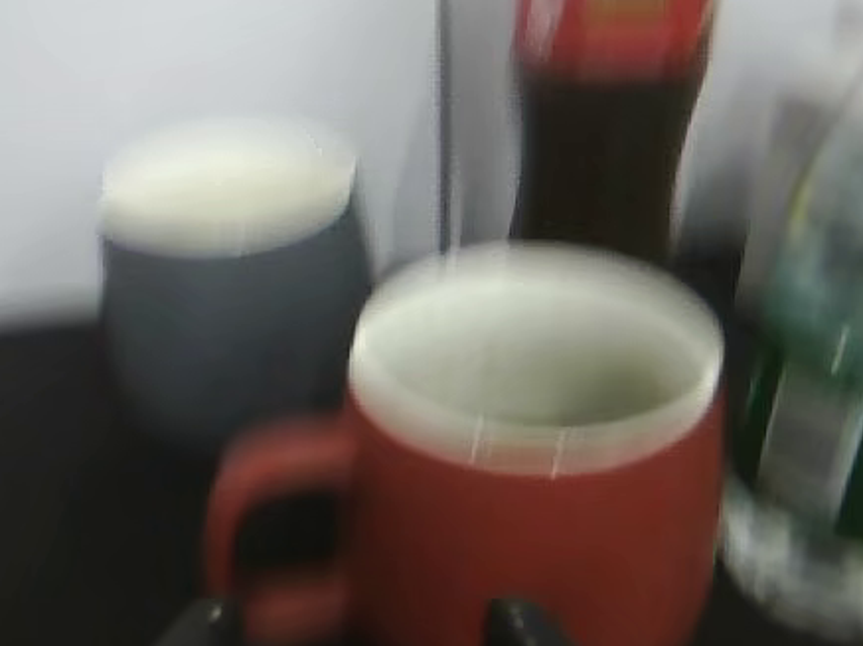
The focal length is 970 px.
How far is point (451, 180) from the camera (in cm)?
40.9
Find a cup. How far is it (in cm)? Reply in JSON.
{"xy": [542, 481], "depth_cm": 17.9}
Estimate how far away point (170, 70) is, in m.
0.37
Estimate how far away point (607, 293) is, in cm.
23.3
